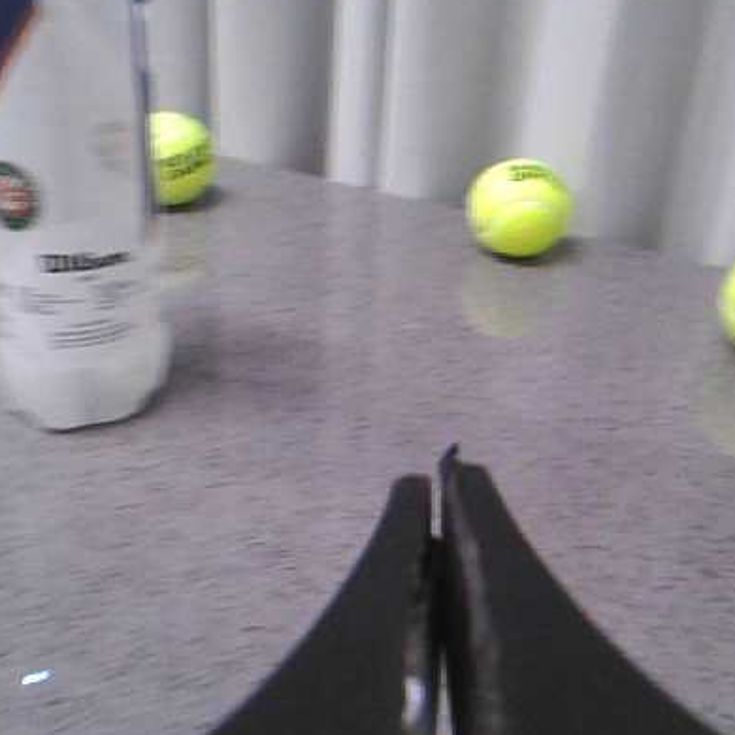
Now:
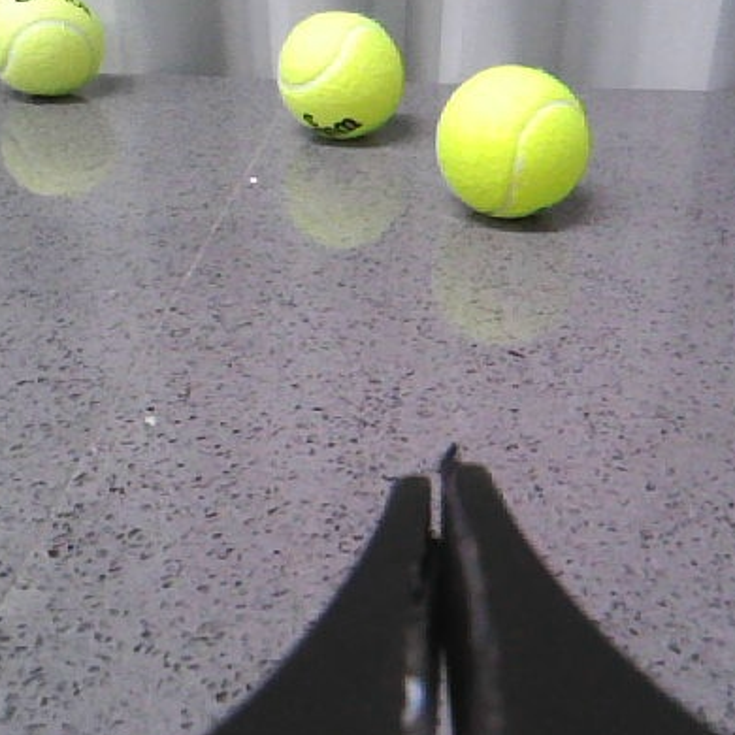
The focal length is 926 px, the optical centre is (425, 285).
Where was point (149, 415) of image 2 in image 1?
hidden
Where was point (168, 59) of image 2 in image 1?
[614, 227]
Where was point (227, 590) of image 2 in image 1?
out of view
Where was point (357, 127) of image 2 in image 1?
out of view
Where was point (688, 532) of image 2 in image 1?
out of view
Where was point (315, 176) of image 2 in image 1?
out of view
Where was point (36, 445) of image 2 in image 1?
hidden
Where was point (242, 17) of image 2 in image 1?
[690, 199]
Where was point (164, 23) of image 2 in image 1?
[619, 197]
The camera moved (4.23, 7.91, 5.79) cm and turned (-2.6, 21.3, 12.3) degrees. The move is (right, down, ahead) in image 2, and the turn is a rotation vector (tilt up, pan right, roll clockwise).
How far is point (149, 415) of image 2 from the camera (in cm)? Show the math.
Same point in image 1: hidden, so can't triangulate
Depth ≈ 27.5 cm
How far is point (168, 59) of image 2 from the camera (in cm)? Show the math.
Same point in image 1: (614, 227)
Lens distortion: small
Corrected for the turn = (614, 227) rotated by (2.6, -21.3, -12.3) degrees = (247, 183)
Parallax in y = 183 − 59 = 124 px
Pixels from centre = 183 − 285 = -102 px
Depth = (focal length × move down − pixels from centre × move ahead) / parallax = (926 × 7.91 − (-102) × 5.79) / 124 = (7324.66 − (-590.58)) / 124 = 7915.24 / 124 = 63.8 cm
